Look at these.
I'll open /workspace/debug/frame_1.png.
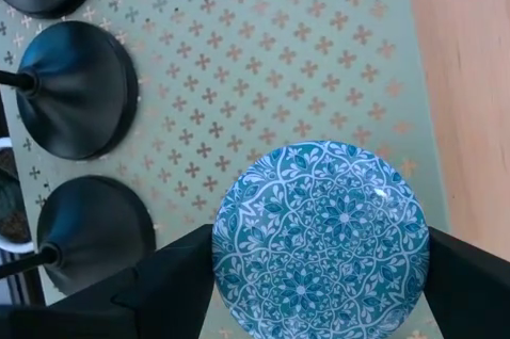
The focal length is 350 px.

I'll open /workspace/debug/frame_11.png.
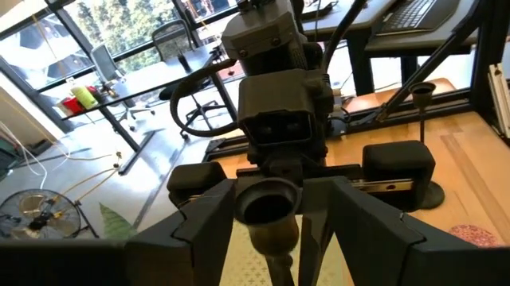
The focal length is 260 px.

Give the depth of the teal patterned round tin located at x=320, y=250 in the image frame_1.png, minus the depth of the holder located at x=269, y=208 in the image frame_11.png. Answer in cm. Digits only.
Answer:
-3
